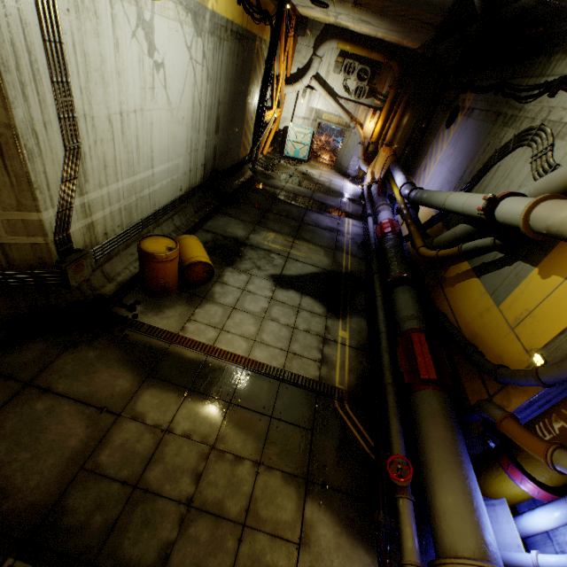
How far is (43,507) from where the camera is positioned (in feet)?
11.0

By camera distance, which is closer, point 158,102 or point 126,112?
point 126,112

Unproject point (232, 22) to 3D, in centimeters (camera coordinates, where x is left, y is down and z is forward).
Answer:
(150, -766, 832)

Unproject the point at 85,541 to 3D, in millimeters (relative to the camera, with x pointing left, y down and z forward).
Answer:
(2245, 2929, 3215)

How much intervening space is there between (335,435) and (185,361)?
2.99 metres

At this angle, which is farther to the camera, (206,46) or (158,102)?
(206,46)

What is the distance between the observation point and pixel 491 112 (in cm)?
855

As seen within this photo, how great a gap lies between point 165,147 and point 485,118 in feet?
31.2

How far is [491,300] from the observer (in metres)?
6.00

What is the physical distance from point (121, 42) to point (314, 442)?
7.49m

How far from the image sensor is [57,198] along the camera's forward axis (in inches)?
180

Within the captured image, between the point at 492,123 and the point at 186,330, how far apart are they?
401 inches

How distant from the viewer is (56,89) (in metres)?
3.97

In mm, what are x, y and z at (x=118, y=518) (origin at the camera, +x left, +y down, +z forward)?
(1998, 2844, 3428)

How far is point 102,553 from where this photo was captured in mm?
3178

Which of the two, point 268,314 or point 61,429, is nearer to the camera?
point 61,429

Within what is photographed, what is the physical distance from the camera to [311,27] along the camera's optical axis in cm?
1611

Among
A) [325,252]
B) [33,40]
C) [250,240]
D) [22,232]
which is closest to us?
[33,40]

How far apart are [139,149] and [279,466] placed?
22.0 feet

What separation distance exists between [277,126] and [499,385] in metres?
19.1

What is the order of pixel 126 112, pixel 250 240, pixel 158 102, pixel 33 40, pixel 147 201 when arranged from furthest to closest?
pixel 250 240
pixel 147 201
pixel 158 102
pixel 126 112
pixel 33 40

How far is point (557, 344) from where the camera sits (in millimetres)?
4312

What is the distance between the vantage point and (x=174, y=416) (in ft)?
14.8
